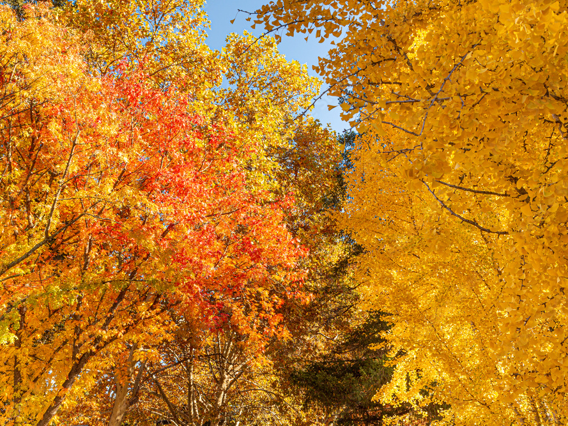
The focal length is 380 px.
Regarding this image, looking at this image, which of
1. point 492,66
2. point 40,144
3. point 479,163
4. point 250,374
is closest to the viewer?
point 492,66

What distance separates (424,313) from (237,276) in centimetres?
383

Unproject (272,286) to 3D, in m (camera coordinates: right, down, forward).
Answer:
(-0.30, 1.86, 9.51)

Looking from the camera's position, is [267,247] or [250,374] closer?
[267,247]

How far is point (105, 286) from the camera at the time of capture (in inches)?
221

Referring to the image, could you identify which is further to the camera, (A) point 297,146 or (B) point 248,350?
(A) point 297,146

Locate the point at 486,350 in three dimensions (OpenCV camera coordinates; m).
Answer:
(2.85, 1.94, 5.41)

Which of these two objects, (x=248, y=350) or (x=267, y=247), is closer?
(x=267, y=247)

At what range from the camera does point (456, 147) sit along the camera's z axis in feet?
8.89

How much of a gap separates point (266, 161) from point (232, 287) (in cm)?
360

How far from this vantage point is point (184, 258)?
252 inches

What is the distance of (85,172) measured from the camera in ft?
21.5

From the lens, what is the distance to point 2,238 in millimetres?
6613

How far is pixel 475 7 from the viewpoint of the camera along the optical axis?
294cm

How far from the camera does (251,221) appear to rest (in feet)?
27.6

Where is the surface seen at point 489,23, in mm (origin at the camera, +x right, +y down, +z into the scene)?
(1403, -1296, 2624)

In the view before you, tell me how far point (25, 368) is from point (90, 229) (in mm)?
2475

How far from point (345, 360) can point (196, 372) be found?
5429 mm

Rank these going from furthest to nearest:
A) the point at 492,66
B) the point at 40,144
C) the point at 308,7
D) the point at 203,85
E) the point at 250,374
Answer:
the point at 250,374 → the point at 203,85 → the point at 40,144 → the point at 308,7 → the point at 492,66

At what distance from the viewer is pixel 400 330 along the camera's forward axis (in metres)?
8.72

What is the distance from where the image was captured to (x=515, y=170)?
9.16ft

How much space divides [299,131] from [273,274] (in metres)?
7.04

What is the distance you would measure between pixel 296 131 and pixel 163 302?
7.85m
